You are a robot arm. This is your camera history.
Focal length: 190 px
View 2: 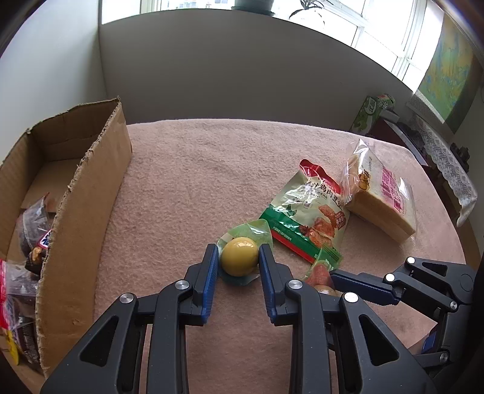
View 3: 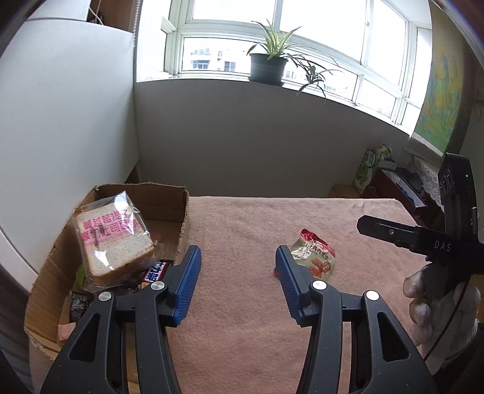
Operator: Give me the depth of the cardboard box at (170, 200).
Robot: I'd estimate 0.256 m.
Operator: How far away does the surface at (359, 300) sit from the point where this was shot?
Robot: That's 0.065 m.
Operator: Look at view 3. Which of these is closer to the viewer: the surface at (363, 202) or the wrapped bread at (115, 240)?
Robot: That would be the wrapped bread at (115, 240).
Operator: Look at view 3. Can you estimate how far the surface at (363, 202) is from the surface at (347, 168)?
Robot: About 0.583 m.
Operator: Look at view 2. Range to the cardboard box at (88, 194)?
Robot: It's roughly 0.086 m from the lens.
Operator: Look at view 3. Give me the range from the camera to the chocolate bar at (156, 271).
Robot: Maybe 0.176 m.
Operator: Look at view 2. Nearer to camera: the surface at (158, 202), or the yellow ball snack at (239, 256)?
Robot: Pretty sure it's the yellow ball snack at (239, 256).
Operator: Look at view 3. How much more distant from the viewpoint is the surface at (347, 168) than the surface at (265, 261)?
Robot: The surface at (347, 168) is 0.620 m farther back.
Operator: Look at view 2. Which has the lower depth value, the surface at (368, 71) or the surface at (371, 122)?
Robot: Should be the surface at (368, 71).
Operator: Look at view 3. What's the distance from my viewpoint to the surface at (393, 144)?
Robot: That's 0.788 m.
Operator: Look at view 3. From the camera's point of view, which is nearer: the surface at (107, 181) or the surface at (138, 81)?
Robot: That's the surface at (107, 181).
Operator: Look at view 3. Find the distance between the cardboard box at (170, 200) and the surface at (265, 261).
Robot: Just about 0.160 m.
